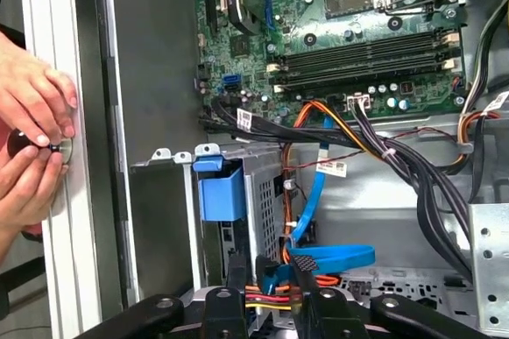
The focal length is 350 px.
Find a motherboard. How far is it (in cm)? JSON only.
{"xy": [337, 14], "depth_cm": 32.0}
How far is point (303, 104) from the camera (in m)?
0.310
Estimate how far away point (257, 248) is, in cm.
21.7
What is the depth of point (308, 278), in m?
0.131
